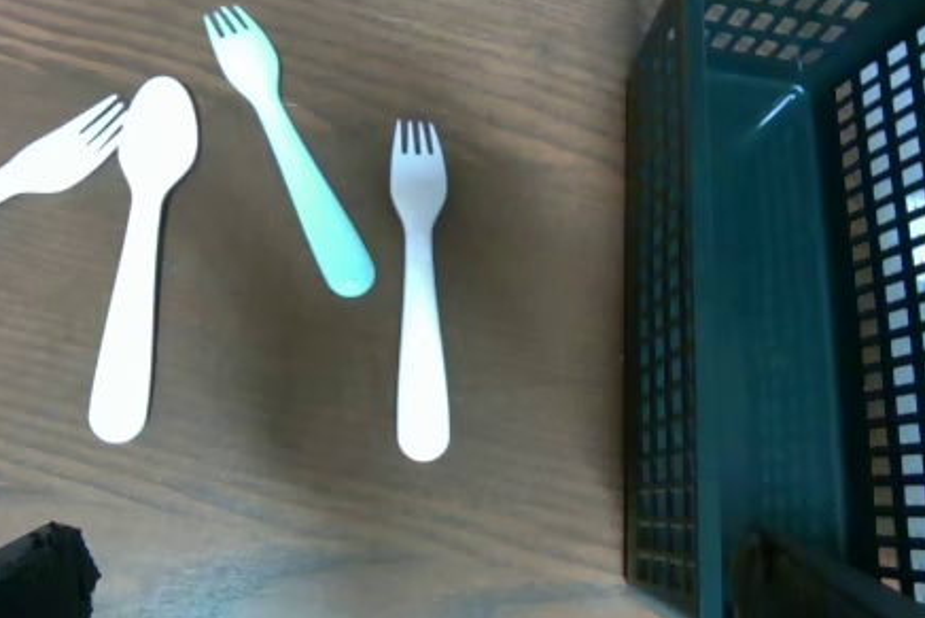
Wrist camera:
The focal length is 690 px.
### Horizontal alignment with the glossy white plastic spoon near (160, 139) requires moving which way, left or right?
left

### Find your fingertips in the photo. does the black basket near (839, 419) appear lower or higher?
higher

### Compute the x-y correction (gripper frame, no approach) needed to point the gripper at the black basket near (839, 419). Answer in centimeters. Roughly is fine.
right by 20 cm; down by 11 cm

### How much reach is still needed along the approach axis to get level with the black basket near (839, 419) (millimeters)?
around 192 mm

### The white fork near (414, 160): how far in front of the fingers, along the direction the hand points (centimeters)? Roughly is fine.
around 25 cm

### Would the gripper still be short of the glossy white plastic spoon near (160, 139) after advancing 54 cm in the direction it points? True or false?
false

